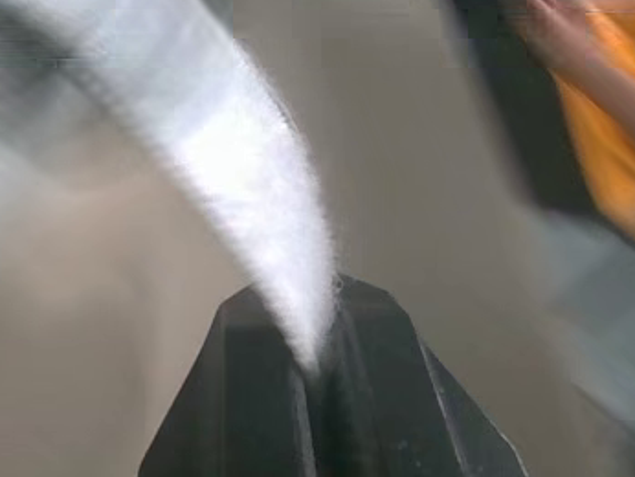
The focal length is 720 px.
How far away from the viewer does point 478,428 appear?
69 mm

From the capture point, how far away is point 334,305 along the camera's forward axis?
7.6 centimetres

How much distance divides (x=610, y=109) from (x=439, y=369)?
0.922 meters

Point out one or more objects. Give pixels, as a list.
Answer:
- loose strap [213,134]

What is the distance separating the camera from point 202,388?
0.067 m

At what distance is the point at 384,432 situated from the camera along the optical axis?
0.208 feet

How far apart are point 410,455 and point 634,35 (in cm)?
103.8

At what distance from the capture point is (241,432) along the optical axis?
6.3 centimetres

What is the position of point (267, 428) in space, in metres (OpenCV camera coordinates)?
(-0.005, 0.017, 0.063)

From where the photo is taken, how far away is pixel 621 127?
92.5 cm

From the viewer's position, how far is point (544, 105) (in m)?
0.945

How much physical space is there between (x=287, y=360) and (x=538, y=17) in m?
0.923

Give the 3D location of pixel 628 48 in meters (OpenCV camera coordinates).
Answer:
(0.396, -0.243, 0.988)

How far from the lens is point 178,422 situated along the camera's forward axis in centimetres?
6.6
